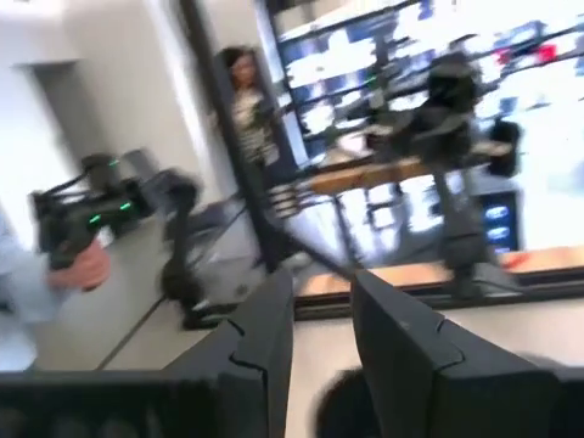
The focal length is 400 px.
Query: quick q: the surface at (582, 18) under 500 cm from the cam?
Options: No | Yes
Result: Yes
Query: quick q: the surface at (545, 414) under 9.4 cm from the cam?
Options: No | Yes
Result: Yes
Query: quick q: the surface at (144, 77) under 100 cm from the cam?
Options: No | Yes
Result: No
